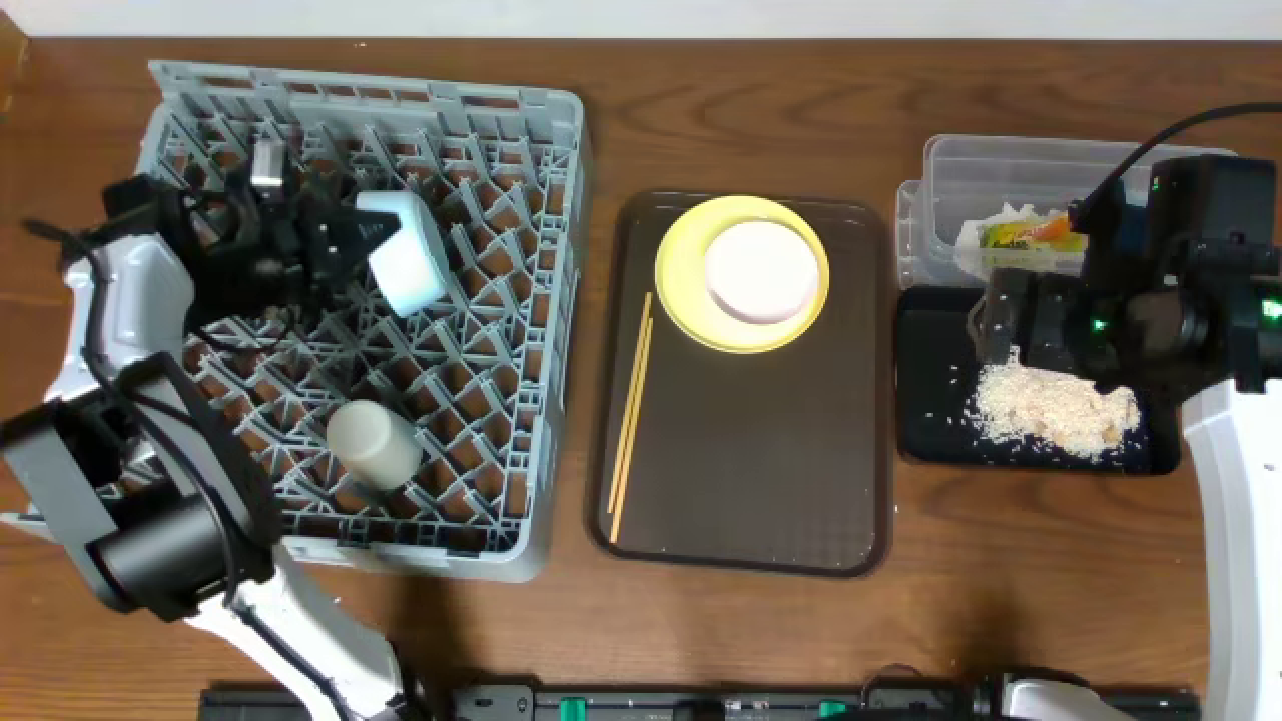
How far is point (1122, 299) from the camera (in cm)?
57.4
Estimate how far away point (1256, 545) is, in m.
0.417
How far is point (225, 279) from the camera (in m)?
0.725
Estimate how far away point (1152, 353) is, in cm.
49.8
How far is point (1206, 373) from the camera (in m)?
0.453
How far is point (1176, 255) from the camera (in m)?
0.526
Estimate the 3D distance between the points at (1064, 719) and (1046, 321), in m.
0.260
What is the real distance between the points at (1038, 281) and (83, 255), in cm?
65.6
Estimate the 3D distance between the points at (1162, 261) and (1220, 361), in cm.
11.9
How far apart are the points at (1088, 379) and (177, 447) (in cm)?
57.9
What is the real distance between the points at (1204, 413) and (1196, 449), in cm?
2.3
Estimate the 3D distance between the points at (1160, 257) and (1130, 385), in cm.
12.8
